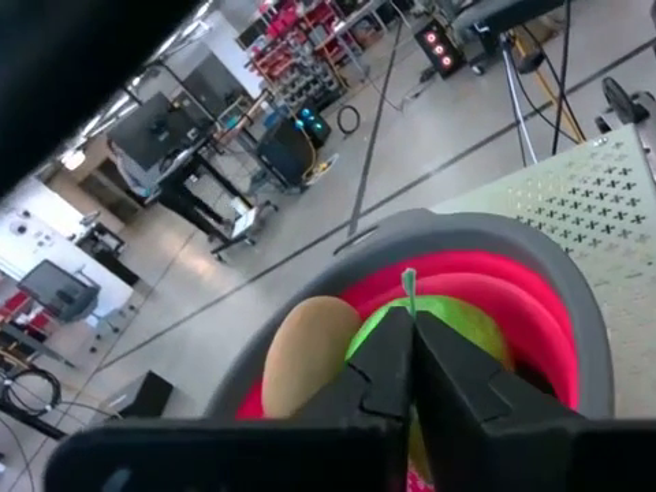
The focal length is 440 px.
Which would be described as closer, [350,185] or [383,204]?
[383,204]

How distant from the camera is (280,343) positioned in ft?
0.742

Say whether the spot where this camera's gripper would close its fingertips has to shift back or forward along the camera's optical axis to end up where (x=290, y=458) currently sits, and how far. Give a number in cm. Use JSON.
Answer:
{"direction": "back", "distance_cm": 7.2}

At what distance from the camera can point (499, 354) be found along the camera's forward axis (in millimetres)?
168

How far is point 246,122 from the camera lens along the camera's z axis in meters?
4.201

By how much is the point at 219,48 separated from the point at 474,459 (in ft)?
16.529

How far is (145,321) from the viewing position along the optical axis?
4407 millimetres

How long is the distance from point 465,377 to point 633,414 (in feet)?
0.481

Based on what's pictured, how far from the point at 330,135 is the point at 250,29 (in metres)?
1.332

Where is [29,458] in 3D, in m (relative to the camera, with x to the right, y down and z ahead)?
(-2.234, 1.600, 3.508)

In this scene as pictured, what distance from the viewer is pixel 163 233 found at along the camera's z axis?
5650 mm

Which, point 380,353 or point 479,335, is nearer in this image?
point 380,353

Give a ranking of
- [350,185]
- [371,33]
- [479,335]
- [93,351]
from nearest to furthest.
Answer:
[479,335] → [350,185] → [93,351] → [371,33]

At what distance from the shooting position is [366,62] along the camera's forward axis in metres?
5.545

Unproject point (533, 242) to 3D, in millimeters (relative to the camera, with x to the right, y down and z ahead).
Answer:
(75, -1, 155)

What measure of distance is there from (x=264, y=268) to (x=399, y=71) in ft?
9.027

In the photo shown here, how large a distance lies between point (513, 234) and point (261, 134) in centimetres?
427.2

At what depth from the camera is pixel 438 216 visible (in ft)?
0.709

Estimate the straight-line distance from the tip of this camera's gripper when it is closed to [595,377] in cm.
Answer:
4.9

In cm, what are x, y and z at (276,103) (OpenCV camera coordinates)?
(-52.2, -148.2, 466.9)

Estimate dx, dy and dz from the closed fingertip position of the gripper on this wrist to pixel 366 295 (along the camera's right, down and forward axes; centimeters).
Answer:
(0.1, 0.8, 13.7)

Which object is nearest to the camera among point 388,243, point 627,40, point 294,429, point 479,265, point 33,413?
point 294,429

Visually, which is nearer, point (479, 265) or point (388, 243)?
point (479, 265)

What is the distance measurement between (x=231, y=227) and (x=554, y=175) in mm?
4002

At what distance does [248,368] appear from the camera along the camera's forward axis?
0.808 ft

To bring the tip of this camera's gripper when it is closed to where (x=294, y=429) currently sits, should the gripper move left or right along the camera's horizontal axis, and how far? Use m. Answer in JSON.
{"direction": "left", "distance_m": 0.023}

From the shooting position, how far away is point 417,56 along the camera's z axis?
15.358ft
